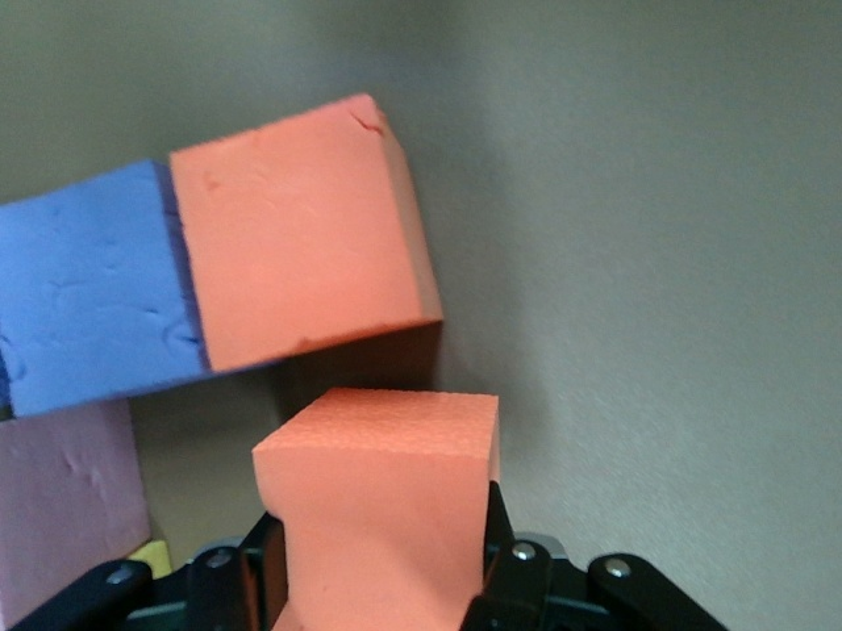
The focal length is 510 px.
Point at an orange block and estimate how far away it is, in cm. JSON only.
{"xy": [375, 476], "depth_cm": 11.8}
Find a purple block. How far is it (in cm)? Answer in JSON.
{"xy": [74, 513], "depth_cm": 17.0}
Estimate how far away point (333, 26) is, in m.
0.193
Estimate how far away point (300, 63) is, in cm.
19.5
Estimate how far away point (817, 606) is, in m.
0.170
